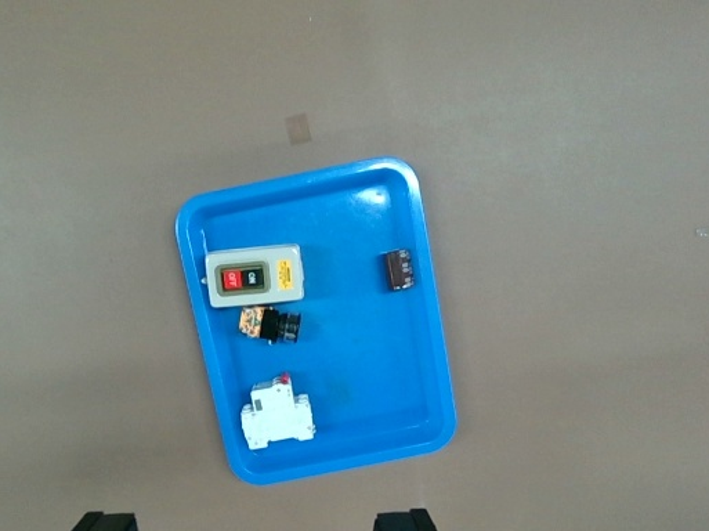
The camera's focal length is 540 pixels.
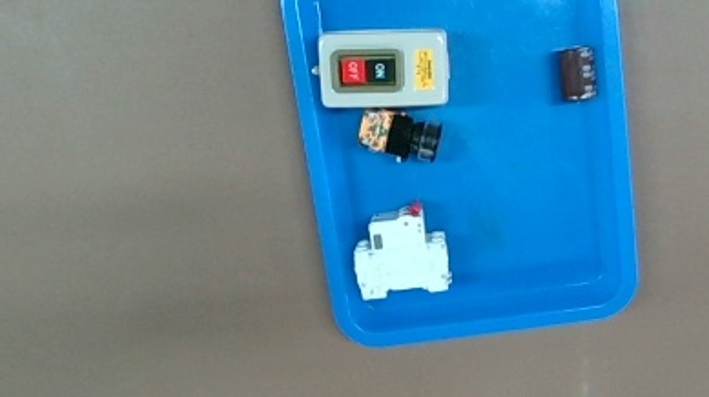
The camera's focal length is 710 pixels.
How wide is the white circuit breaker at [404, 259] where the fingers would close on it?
7.8 cm
